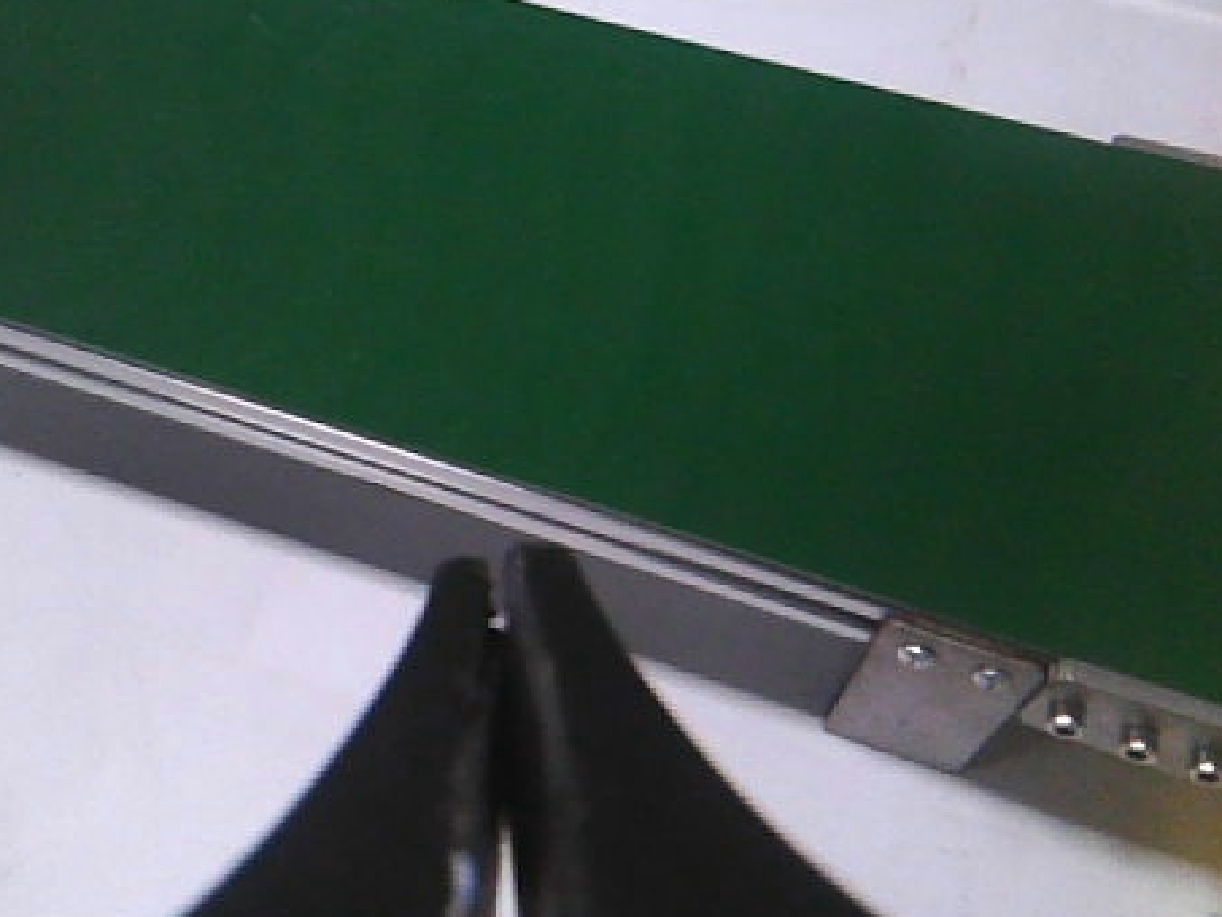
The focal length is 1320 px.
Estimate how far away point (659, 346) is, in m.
0.315
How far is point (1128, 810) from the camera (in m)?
0.321
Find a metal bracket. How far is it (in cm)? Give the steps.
Pixel: (932, 691)
Edges: (857, 670), (1008, 720)
Span in the image = sqrt((1008 - 857)^2 + (720 - 670)^2) = 159 px
Physical span ≈ 3.3 cm
Depth = focal length * physical span / span in the image = 1320 * 3.3 / 159 = 27.4 cm
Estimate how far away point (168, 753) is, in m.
0.328
